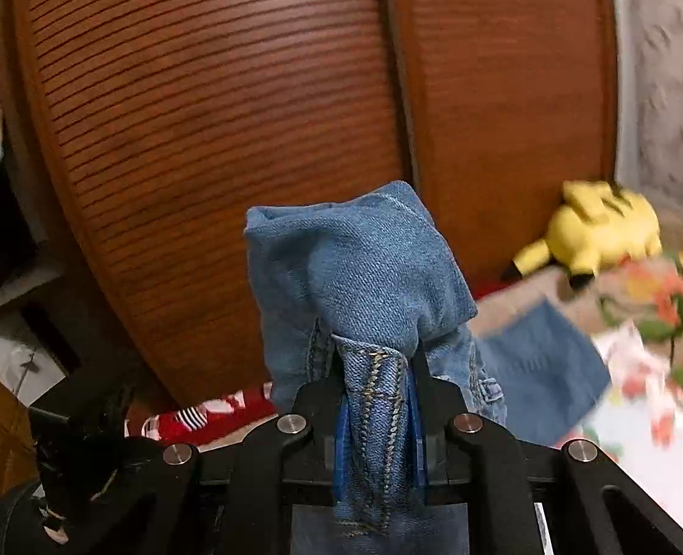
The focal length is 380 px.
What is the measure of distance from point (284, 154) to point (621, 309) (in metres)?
0.829

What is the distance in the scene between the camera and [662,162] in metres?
1.313

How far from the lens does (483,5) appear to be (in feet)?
1.858

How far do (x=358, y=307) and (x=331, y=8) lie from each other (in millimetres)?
646

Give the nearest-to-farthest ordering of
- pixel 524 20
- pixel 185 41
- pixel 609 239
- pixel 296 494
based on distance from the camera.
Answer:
pixel 296 494 < pixel 185 41 < pixel 524 20 < pixel 609 239

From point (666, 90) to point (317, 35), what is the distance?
175.0 cm

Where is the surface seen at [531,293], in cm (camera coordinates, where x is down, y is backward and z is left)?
(4.4, -82.4, -45.4)

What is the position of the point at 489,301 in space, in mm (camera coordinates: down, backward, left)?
(60, -836, -347)

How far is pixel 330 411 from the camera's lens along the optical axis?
0.086m

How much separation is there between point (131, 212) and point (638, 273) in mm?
1202

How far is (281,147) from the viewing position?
2.098 ft

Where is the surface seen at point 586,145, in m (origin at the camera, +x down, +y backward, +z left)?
(-0.361, -0.828, -0.670)

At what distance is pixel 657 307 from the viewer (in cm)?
68.3

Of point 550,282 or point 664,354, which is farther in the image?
point 550,282

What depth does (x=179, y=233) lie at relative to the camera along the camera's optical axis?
0.652 meters

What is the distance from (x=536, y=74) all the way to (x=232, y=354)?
0.948 meters

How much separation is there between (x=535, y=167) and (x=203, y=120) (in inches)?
29.24

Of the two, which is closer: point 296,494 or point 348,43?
point 296,494

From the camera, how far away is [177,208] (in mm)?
629

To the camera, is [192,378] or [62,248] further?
[192,378]

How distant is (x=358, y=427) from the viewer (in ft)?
0.297

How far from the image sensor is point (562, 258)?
834 millimetres

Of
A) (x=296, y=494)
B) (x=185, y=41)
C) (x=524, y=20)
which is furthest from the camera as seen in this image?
(x=524, y=20)
